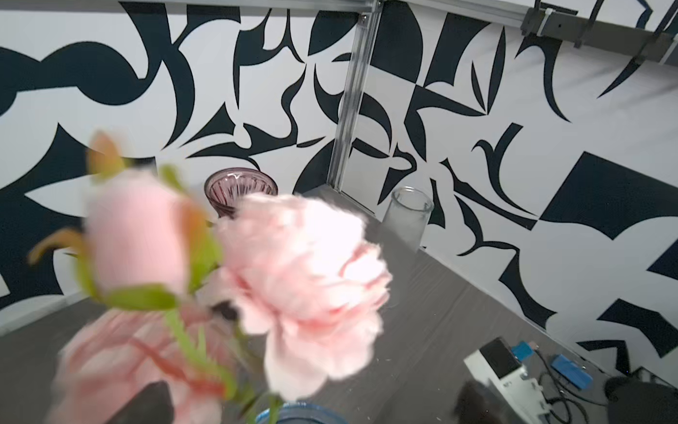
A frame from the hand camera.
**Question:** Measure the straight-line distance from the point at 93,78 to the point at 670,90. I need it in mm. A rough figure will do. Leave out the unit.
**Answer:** 796

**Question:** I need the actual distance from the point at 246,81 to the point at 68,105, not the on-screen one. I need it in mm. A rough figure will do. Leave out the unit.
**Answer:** 283

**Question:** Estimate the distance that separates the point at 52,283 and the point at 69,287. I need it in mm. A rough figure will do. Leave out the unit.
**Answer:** 26

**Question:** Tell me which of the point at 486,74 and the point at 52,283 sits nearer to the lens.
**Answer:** point at 52,283

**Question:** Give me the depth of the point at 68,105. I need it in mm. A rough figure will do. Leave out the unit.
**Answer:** 394

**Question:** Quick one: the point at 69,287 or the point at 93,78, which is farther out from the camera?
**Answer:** point at 69,287

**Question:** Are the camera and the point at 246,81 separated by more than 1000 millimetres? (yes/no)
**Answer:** no

